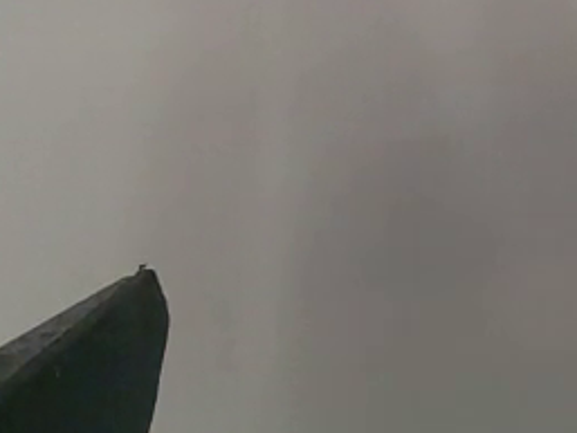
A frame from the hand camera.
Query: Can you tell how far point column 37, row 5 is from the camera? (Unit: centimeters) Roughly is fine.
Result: It's roughly 26 cm from the lens.
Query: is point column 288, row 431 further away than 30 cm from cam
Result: no
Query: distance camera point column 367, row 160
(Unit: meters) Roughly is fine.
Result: Maybe 0.22 m.
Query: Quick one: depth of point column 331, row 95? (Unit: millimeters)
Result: Roughly 228 mm.
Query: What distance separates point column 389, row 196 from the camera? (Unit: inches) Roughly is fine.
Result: Estimated at 8 in.
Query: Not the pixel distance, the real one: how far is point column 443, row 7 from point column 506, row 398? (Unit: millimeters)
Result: Around 96 mm.
